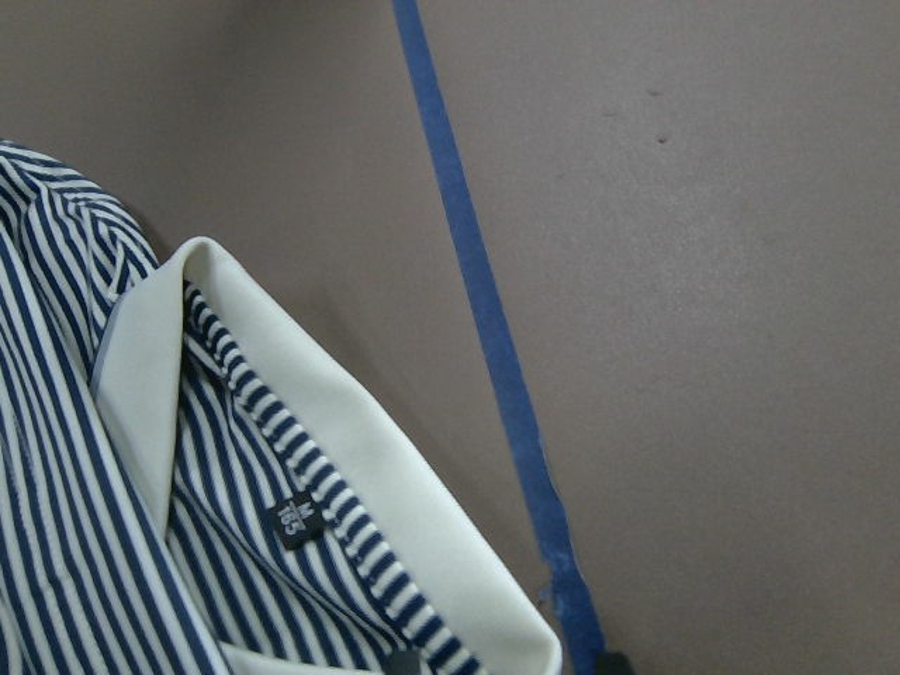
To slide the shirt at (217, 509) to the nearest side edge of the photo, which way should it move, left or right? Format: JSON Answer: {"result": "left"}
To grab the shirt at (217, 509), should the gripper move toward the right or left side of the image? Format: JSON Answer: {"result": "left"}
